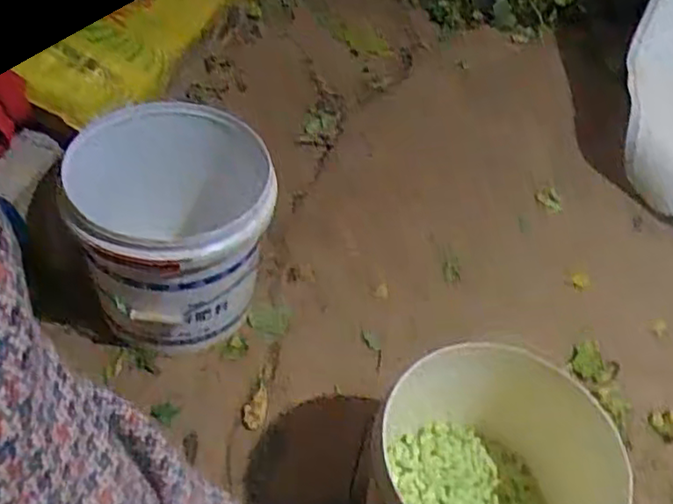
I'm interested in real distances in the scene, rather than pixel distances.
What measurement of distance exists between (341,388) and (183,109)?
1.424 ft

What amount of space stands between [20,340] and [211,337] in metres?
0.710

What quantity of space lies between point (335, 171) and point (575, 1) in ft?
3.200

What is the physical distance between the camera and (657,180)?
4.152 ft

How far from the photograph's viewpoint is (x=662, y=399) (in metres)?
0.984

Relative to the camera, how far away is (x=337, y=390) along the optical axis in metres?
0.957

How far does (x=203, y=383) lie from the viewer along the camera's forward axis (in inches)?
36.88

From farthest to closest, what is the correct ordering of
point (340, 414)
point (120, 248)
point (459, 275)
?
point (459, 275)
point (340, 414)
point (120, 248)

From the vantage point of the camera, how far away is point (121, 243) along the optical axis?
2.470ft

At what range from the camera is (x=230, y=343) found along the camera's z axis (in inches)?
37.09

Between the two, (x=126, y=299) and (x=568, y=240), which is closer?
(x=126, y=299)

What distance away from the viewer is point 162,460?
336 mm

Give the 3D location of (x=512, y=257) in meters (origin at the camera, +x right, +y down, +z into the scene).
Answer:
(0.318, 0.010, 1.233)

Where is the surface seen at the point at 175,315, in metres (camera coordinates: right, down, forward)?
(-0.197, 0.078, 0.834)

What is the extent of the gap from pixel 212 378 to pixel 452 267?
1.487 feet

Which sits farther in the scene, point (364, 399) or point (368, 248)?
point (368, 248)

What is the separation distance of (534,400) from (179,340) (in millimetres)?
449

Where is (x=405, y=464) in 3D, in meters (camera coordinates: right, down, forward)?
(0.078, 0.241, 0.773)

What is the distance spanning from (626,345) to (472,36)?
751 millimetres

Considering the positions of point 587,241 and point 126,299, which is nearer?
point 126,299

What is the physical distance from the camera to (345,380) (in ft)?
3.145

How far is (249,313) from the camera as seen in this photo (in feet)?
3.148

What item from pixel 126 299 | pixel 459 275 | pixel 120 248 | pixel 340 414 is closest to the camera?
pixel 120 248
